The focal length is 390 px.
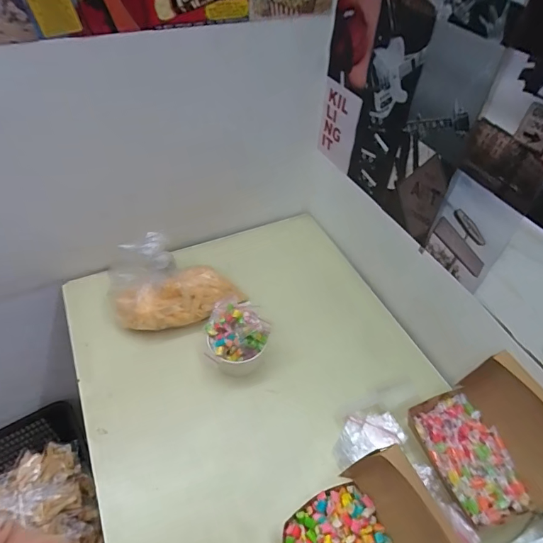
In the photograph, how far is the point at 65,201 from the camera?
755 mm

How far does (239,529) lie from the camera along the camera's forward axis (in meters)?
0.547

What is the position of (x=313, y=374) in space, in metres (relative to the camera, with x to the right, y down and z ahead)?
(0.082, 0.200, 0.764)

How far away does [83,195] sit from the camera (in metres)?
0.763

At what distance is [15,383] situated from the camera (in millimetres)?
997

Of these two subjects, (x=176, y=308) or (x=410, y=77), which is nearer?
(x=410, y=77)

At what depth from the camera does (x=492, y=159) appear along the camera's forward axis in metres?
0.500

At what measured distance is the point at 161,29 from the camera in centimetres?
59.2

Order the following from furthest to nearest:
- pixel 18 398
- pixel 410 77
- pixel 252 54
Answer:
pixel 18 398
pixel 252 54
pixel 410 77

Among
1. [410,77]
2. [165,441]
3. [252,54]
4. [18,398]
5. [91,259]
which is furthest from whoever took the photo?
[18,398]

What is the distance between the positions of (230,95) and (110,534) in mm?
761

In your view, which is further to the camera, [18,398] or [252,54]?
[18,398]

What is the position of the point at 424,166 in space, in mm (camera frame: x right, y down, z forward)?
(237, -162, 609)

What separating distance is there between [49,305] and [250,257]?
470 mm

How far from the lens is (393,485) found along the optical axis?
1.778ft

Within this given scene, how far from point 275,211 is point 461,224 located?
0.493 meters

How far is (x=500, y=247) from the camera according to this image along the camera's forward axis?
53.4 cm

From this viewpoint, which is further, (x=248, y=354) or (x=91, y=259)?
(x=91, y=259)

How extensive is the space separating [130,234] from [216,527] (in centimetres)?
58.8

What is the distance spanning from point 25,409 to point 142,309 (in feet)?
1.976

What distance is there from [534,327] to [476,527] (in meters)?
0.282

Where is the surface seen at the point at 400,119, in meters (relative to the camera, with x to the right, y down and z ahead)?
(0.204, -0.241, 0.626)

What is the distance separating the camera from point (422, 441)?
61.4 centimetres
